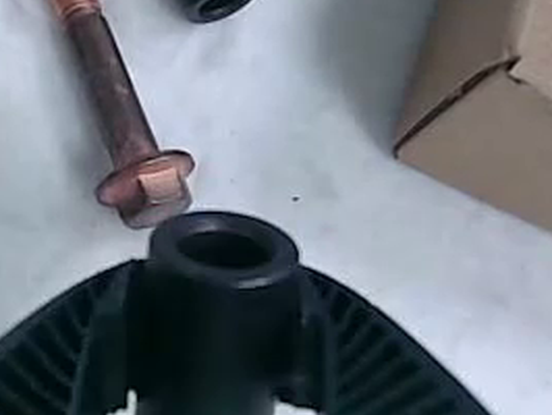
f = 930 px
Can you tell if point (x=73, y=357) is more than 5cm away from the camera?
yes
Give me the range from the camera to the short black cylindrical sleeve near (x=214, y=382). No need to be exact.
12cm
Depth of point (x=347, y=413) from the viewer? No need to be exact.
10cm
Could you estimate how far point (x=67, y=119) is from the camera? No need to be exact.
20cm
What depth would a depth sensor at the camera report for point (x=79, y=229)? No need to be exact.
19cm
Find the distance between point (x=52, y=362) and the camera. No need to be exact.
11cm
